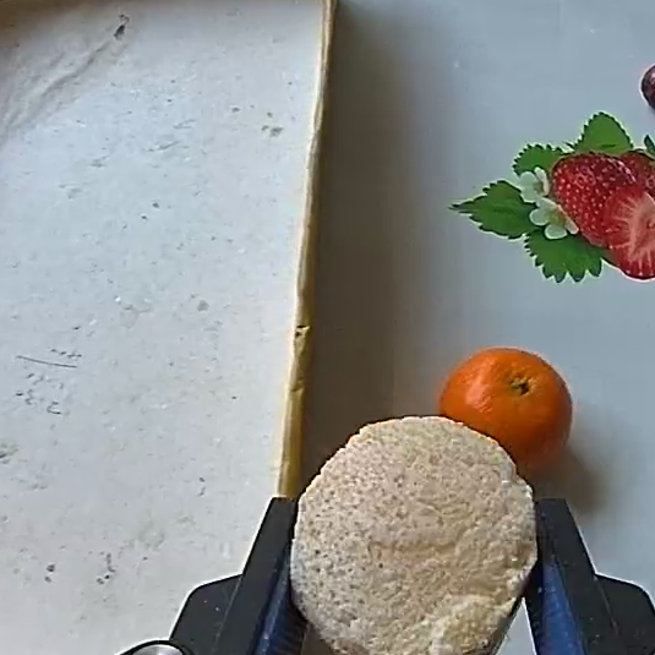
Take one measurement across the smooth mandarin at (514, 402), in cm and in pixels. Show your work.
Real size ≈ 3.5 cm
Edges: (460, 363), (566, 440)
Apparent size = √((566 − 460)² + (440 − 363)²) = 131 px
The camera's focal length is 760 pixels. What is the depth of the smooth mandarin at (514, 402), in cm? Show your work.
Depth = focal length × real size / apparent size = 760 × 3.5 / 131 = 20.3 cm
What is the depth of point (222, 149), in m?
0.256
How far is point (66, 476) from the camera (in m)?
0.197
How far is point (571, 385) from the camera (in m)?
0.227
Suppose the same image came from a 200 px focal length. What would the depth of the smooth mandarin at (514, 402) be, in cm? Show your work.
Depth = focal length × real size / apparent size = 200 × 3.5 / 131 = 5.3 cm
